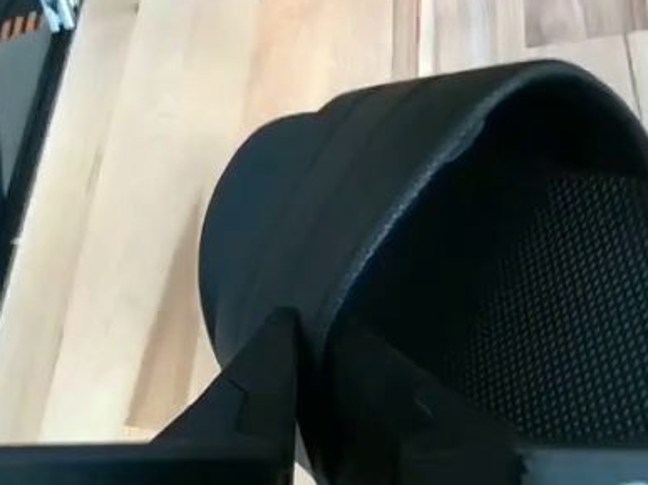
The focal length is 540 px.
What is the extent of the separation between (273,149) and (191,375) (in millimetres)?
129

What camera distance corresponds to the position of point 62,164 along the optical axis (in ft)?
1.005

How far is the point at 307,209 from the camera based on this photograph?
117mm

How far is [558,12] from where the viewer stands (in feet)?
0.778

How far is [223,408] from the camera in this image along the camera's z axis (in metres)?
0.064

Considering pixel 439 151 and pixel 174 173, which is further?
pixel 174 173

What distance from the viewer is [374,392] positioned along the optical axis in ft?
0.236

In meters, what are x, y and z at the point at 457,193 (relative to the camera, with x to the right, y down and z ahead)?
(0.034, -0.013, 0.144)

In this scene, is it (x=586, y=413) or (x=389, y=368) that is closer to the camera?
(x=389, y=368)

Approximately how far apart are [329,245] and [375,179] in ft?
0.050

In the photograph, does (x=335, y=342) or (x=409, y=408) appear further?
(x=335, y=342)

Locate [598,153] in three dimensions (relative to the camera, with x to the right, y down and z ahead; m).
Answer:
(0.069, -0.023, 0.145)

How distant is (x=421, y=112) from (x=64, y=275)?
23.6 cm

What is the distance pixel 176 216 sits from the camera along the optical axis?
26.7 centimetres

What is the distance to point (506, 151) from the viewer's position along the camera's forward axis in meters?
0.148

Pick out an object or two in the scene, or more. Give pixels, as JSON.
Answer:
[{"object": "strap", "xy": [471, 136]}]

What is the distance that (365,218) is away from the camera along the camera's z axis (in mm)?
99

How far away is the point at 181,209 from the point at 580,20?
0.638 feet
